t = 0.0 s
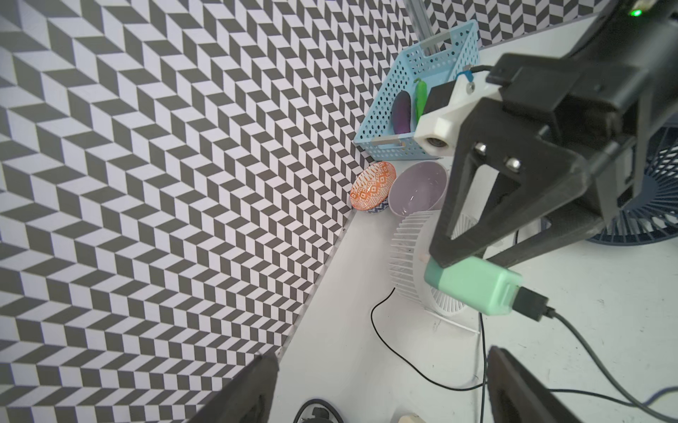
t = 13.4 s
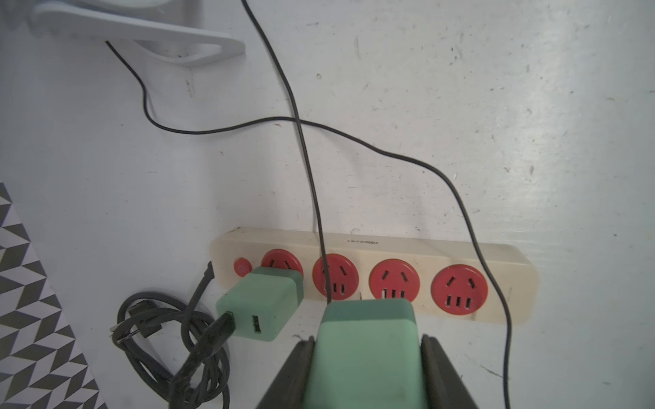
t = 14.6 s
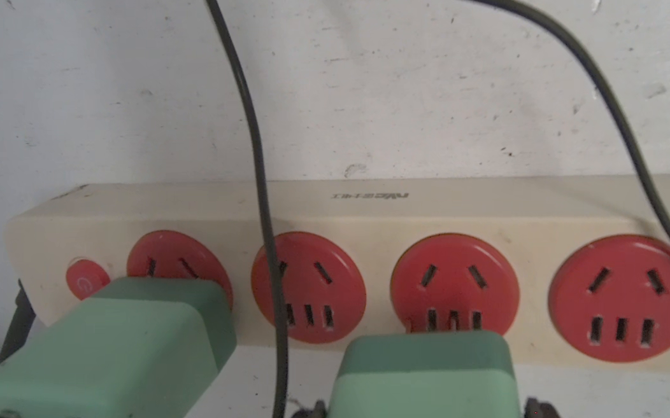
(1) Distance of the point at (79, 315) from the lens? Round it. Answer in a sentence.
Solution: The z-distance from the camera to the point at (79, 315) is 13 cm.
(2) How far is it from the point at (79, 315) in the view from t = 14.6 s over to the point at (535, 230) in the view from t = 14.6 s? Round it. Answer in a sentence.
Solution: As the crow flies, the point at (79, 315) in the view from t = 14.6 s to the point at (535, 230) in the view from t = 14.6 s is 13 cm.
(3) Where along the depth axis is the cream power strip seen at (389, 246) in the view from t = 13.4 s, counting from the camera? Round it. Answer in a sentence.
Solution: Along the camera's viewing axis, the cream power strip seen at (389, 246) in the view from t = 13.4 s is 17 cm out.
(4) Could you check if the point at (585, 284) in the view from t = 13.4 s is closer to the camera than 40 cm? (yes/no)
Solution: yes
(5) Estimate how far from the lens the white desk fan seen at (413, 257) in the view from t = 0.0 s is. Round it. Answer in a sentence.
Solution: The white desk fan seen at (413, 257) in the view from t = 0.0 s appears at a camera distance of 28 cm.
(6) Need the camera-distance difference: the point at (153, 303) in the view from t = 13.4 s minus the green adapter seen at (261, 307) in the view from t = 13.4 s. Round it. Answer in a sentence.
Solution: Compared with the green adapter seen at (261, 307) in the view from t = 13.4 s, the point at (153, 303) in the view from t = 13.4 s is farther from the lens by 13 cm.
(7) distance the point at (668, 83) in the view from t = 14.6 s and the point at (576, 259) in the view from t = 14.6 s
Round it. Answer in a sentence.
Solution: The actual distance between the point at (668, 83) in the view from t = 14.6 s and the point at (576, 259) in the view from t = 14.6 s is close to 5 cm.
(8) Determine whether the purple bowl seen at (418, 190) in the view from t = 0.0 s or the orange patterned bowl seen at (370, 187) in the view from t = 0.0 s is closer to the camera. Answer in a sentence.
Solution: Between the purple bowl seen at (418, 190) in the view from t = 0.0 s and the orange patterned bowl seen at (370, 187) in the view from t = 0.0 s, the one more in the foreground is the purple bowl.
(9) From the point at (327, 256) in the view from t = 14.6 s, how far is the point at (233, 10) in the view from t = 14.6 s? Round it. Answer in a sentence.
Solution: The distance from the point at (327, 256) in the view from t = 14.6 s to the point at (233, 10) in the view from t = 14.6 s is 8 cm.
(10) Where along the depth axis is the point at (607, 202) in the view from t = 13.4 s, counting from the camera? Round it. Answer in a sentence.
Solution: The point at (607, 202) in the view from t = 13.4 s lies at roughly 15 cm from the camera.
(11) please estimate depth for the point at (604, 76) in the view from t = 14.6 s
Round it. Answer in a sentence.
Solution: Looking through the camera, the point at (604, 76) in the view from t = 14.6 s is about 11 cm away.
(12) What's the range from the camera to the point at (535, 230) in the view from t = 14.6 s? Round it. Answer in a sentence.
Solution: The z-distance from the camera to the point at (535, 230) in the view from t = 14.6 s is 11 cm.
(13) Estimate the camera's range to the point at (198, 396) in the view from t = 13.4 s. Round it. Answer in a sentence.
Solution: The point at (198, 396) in the view from t = 13.4 s is at a depth of 24 cm.
